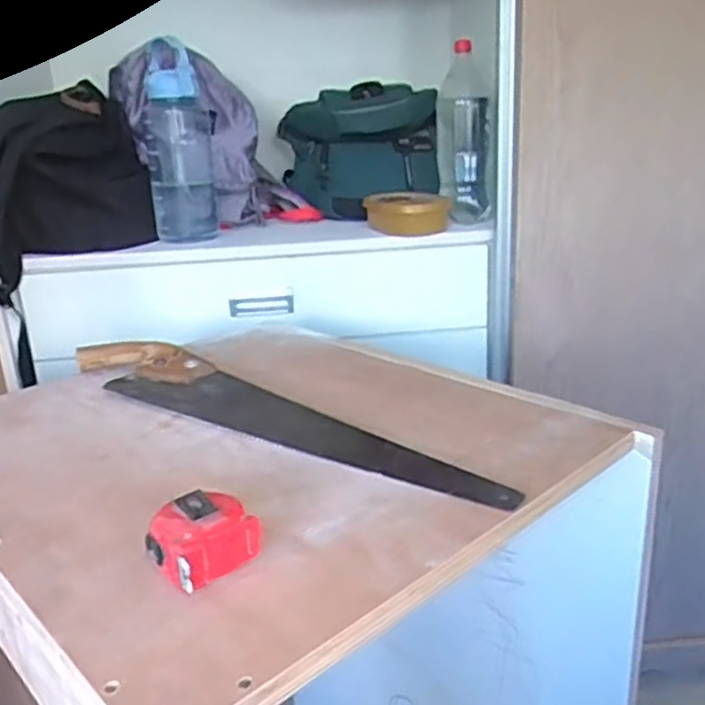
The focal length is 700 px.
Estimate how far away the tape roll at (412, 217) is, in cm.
123.7
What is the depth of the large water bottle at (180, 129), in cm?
118.2
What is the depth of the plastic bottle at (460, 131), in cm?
120.8
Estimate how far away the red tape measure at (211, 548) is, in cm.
46.8
